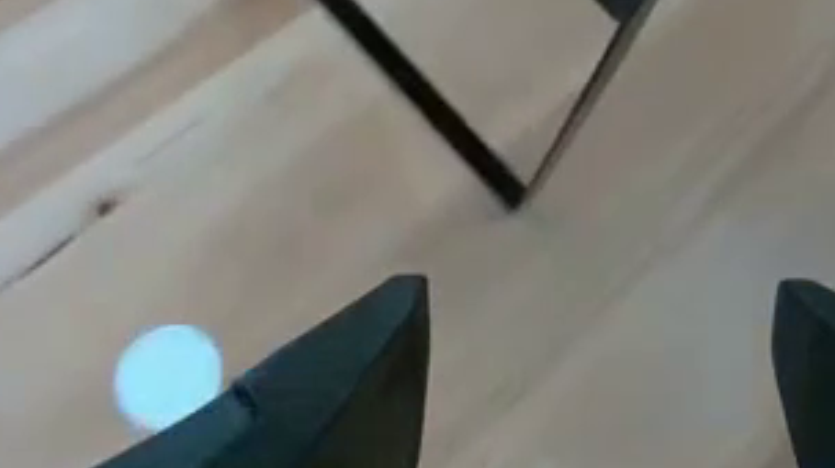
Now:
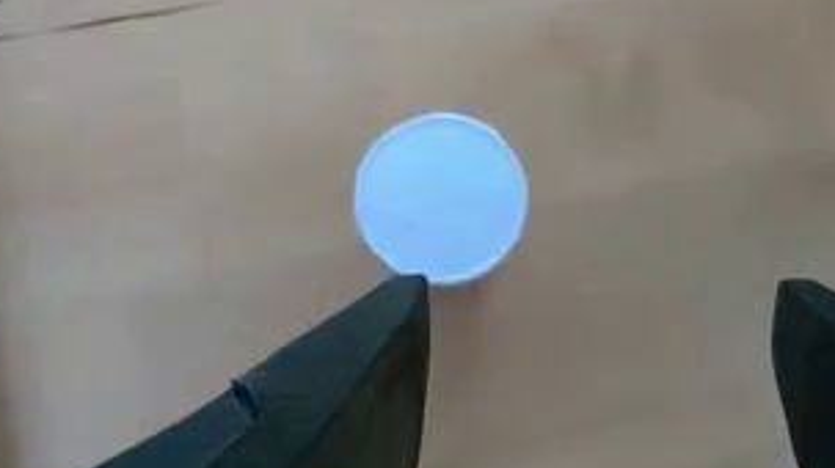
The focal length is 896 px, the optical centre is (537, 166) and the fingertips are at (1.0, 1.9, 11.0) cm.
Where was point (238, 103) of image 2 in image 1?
[23, 393]
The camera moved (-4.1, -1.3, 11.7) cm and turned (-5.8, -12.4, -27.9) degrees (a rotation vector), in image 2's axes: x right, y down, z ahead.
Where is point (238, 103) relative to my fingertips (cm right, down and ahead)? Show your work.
In image 1: (23, 393)
Lens distortion: small
With the camera's turn undone = (23, 393) rotated by (5.8, 12.4, 27.9) degrees = (232, 90)
Shift in y = 90 - 103 = -13 px
Pixels from centre = 90 - 166 = -76 px
Depth = (focal length * move down - pixels from centre * move ahead) / shift = (896 * (-1.3) - (-76) * 11.7) / (-13) = (-1164.8 - (-889.2)) / (-13) = -275.6 / (-13) = 21.2 cm
Right of the camera = (x - centre x) * depth / focal length = (238 - 537) * 21.2 / 896 = -7.1 cm
Down from the camera = (y - centre y) * depth / focal length = (103 - 166) * 21.2 / 896 = -1.5 cm
From the fingertips = (right, down, depth) - fingertips = (-7.1, -1.5, 21.2) - (1.0, 1.9, 11.0) = (-8.1, -3.4, 10.2) cm
Between the fingers? no
